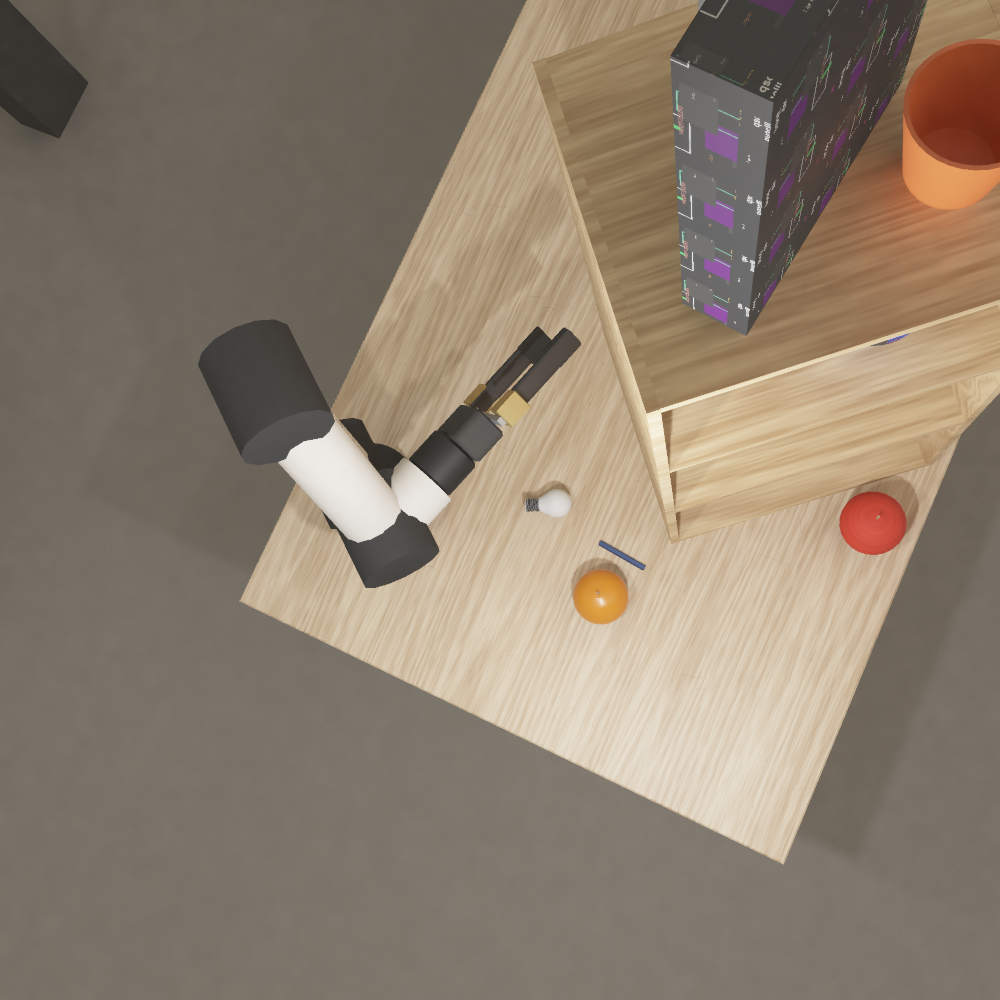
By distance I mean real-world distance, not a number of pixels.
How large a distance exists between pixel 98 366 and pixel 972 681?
189.6 centimetres

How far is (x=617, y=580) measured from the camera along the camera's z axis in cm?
121.3

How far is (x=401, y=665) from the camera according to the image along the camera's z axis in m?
1.287

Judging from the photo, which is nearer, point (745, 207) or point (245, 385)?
point (745, 207)

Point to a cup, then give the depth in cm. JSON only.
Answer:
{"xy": [953, 125], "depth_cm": 69.6}

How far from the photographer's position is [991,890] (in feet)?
6.139

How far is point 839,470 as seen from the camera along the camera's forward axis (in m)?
1.228

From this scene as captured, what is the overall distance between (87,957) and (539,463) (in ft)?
5.030

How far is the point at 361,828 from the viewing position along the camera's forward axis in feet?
6.855

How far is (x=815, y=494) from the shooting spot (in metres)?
1.228

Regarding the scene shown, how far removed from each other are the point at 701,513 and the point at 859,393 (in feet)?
1.302

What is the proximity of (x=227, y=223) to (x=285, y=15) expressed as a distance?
513 mm

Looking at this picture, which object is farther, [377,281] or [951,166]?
[377,281]

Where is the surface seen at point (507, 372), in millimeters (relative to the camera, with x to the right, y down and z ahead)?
(8, -140, 1182)

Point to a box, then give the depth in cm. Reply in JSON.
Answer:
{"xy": [772, 132], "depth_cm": 45.8}

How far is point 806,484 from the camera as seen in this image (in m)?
1.231

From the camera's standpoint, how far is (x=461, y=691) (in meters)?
1.268

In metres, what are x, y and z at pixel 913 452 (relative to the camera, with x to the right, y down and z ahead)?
(0.466, -0.053, 1.217)

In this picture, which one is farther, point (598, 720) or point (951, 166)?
point (598, 720)
